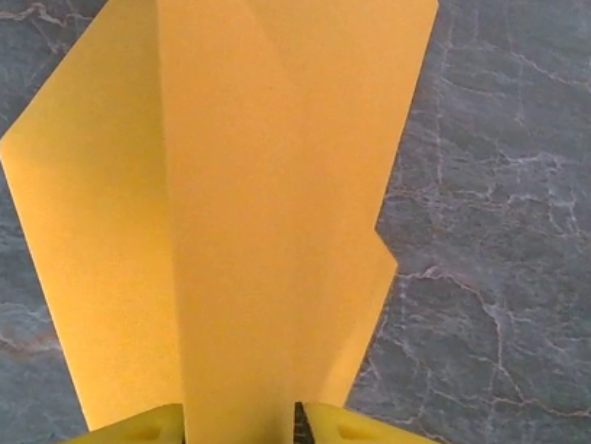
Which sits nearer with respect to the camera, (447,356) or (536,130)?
(447,356)

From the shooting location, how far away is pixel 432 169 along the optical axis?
148 millimetres

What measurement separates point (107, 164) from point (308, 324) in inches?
2.52

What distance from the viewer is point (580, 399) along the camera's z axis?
123mm

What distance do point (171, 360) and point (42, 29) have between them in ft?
0.35

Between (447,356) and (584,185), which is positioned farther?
(584,185)

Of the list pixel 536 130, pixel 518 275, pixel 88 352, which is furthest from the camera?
pixel 536 130

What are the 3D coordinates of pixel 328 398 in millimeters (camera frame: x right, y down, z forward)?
(6, 35, 114)

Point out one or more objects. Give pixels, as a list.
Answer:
- orange paper (244, 165)

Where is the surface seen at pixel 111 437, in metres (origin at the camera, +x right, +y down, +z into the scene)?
(-0.025, 0.030, 0.076)

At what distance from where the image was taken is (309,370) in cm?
11.1

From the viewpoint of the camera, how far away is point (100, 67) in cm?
15.1

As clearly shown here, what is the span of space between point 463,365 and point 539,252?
0.04 meters

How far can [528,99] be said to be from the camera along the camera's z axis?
6.41 inches

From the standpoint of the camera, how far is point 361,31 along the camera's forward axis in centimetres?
14.2

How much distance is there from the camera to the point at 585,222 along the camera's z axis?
145 millimetres

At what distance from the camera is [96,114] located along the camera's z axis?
0.469 ft

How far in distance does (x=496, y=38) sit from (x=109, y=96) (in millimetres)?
115
